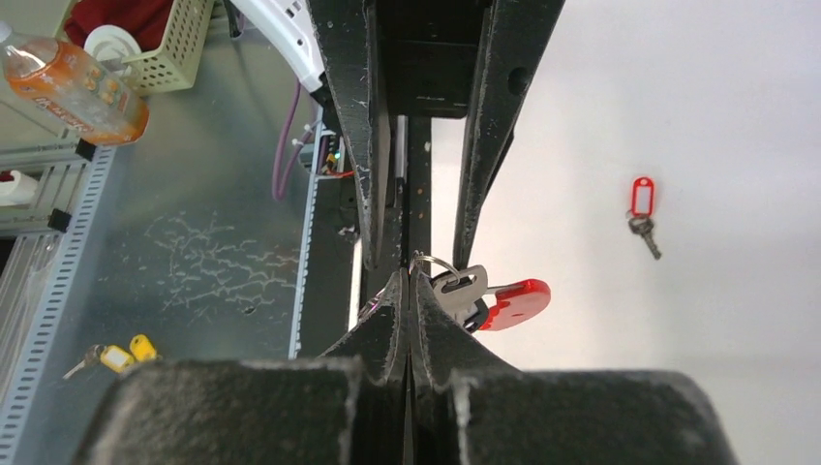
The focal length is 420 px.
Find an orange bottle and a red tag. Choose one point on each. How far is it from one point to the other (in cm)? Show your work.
Orange bottle: at (73, 87), depth ≈ 53.6 cm
Red tag: at (639, 199), depth ≈ 47.4 cm
Offset in the image plane ≈ 71.6 cm
Depth offset = 53.6 - 47.4 = 6.2 cm
Total distance = √(offset in the image plane² + depth offset²) = √(71.6² + 6.2²) = 71.9 cm
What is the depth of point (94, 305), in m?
0.549
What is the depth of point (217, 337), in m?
0.501
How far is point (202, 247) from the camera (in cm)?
55.2
